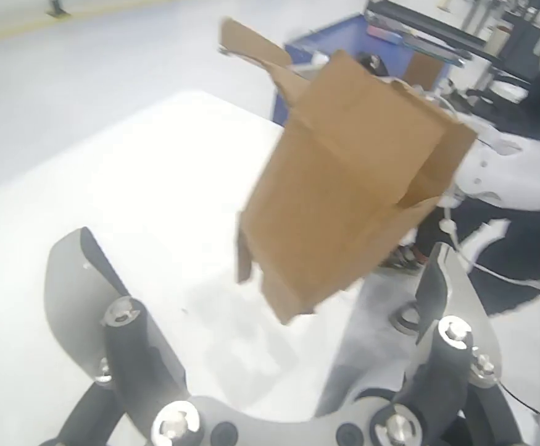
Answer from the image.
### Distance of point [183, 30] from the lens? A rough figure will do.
282 cm

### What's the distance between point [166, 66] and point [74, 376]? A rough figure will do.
246 cm

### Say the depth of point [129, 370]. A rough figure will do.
7 cm

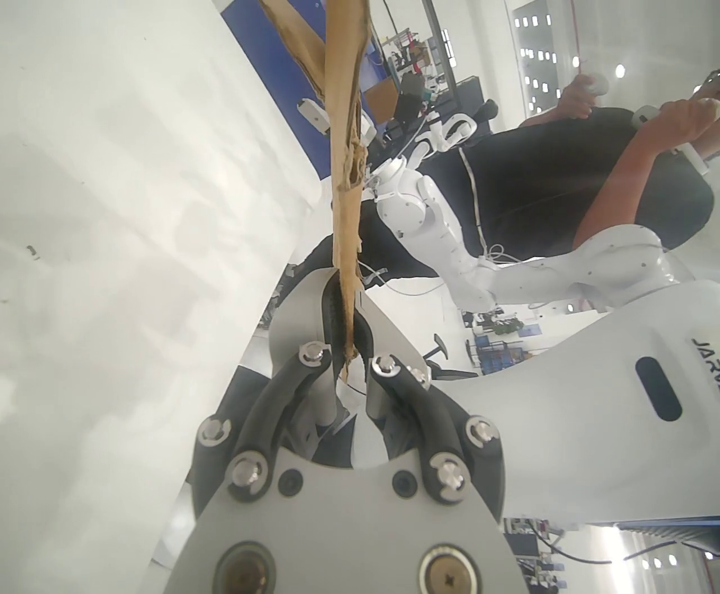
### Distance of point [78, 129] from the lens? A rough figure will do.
23 cm

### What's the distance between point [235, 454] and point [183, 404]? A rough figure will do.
25 cm

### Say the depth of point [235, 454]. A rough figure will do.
6 cm

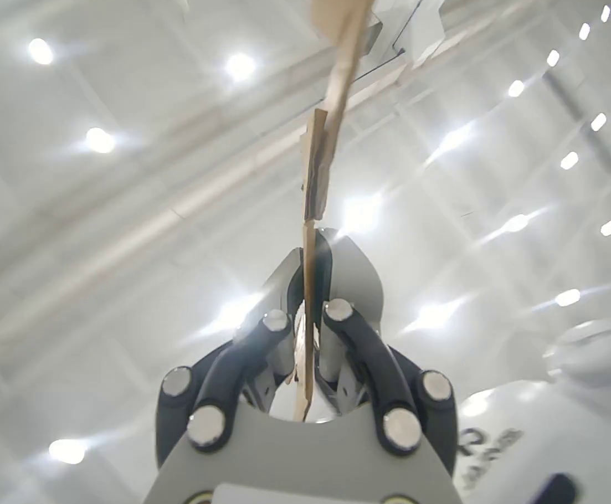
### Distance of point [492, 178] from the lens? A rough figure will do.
380 cm

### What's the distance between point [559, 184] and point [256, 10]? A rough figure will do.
491 cm

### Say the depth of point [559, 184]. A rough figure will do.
381 cm

